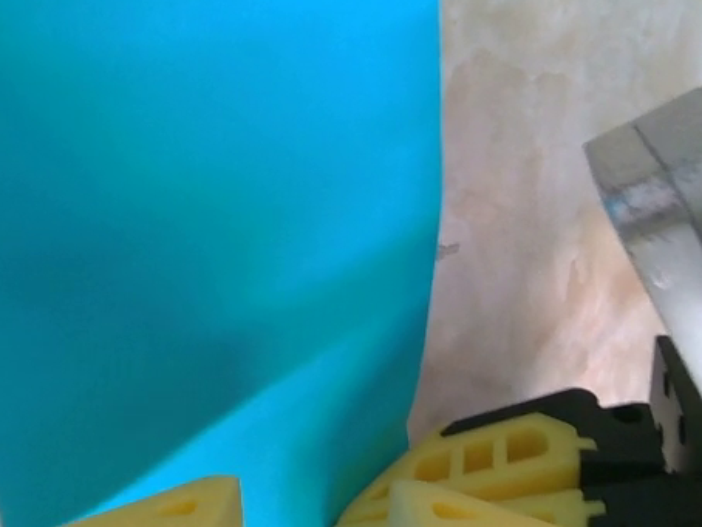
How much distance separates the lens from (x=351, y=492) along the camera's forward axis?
151mm

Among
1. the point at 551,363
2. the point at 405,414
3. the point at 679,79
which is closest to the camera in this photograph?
the point at 405,414

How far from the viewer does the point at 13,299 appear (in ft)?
0.30

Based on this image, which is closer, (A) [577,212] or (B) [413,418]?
(B) [413,418]

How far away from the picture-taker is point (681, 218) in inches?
3.21

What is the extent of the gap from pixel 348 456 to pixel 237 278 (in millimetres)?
57

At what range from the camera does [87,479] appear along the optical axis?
0.10 meters

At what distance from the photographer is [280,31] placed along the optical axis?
122mm

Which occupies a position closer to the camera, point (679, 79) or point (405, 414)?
point (405, 414)

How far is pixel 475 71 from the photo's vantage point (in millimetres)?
166

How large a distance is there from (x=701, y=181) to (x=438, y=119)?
84mm

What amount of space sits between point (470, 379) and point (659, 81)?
146 millimetres

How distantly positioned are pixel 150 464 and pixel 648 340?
0.739ft

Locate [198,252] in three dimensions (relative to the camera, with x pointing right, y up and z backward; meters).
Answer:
(-0.029, 0.002, -0.115)

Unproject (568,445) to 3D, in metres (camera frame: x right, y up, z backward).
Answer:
(0.045, -0.038, -0.126)

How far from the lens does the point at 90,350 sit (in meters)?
0.10

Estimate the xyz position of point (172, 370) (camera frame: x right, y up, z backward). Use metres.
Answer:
(-0.034, -0.020, -0.113)

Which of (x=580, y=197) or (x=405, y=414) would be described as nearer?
(x=405, y=414)

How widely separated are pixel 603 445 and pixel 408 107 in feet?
0.28

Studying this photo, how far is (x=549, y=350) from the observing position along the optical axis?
209 mm

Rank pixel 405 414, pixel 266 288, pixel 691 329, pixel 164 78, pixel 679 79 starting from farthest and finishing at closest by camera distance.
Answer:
pixel 679 79
pixel 405 414
pixel 266 288
pixel 164 78
pixel 691 329

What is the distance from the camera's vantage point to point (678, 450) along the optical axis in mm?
117

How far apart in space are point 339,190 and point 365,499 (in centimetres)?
7.4
